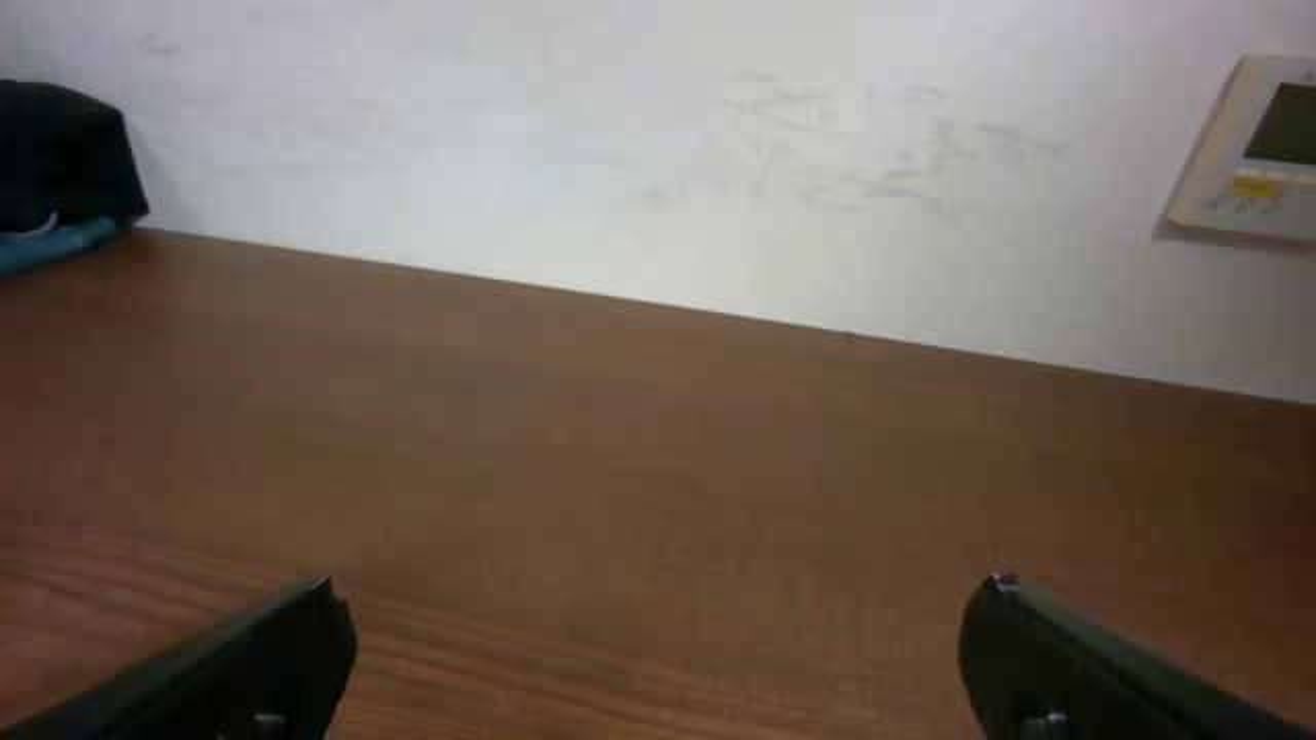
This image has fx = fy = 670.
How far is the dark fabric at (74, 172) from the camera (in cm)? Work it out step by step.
Real span ≈ 12.0 cm
Edges: (74, 93), (74, 223)
Span in the image = 223 − 93 = 130 px
Distance from the camera = focal length × real span / span in the image = 670 × 12.0 / 130 = 61.8 cm
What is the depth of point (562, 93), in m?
0.568
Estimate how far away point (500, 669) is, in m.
0.279
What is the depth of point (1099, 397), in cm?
56.8
